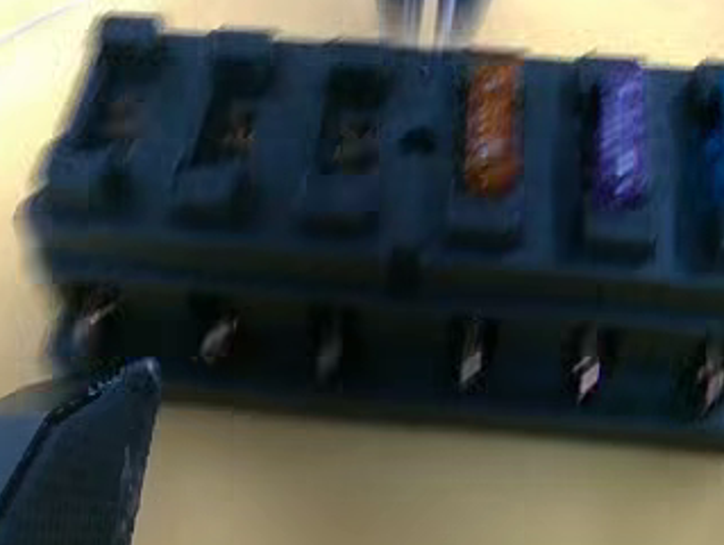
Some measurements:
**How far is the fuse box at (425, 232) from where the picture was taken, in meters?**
I'd estimate 0.110 meters.

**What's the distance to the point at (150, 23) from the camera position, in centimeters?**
The camera is 12.7 centimeters from the point at (150, 23).

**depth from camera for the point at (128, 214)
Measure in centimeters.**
Looks like 11.4 centimeters.

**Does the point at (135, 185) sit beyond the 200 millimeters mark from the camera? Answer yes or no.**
no

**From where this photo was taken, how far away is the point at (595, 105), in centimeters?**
Maybe 11.8 centimeters.

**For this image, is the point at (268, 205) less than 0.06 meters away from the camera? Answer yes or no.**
no

